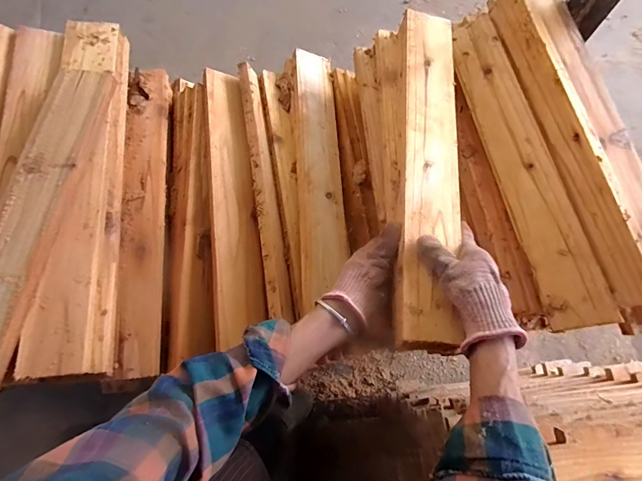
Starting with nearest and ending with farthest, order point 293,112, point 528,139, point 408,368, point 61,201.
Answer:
point 61,201 → point 528,139 → point 293,112 → point 408,368

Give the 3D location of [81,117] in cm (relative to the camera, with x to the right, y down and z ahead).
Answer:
(-31.1, -16.1, 46.4)

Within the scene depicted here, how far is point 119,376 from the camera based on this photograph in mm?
490

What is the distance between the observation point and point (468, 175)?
1.791 ft

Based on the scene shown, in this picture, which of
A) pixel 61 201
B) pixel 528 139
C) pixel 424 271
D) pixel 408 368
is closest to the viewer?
pixel 424 271

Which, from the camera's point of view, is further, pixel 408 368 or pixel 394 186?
pixel 408 368

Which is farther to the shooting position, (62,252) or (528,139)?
(528,139)

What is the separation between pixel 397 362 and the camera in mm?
1286

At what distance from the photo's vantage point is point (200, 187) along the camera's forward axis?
57.1cm

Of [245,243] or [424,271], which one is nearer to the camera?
[424,271]

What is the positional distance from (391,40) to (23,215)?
570mm

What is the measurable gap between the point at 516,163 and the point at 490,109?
0.310 ft

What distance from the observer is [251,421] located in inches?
14.81

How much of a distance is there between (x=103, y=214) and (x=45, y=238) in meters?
0.069

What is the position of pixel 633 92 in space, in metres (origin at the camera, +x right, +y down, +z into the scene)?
(1.433, -0.676, 1.632)

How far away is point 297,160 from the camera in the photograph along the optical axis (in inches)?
22.89

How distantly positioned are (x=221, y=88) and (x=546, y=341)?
4.514 feet

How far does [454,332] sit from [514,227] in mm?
200

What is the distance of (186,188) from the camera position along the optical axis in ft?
1.860

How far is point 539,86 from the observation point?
505 mm

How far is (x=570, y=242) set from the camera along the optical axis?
451 mm

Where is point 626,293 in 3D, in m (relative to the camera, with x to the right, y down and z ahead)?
(0.351, 0.060, 0.410)

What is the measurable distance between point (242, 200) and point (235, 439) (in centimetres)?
35.2
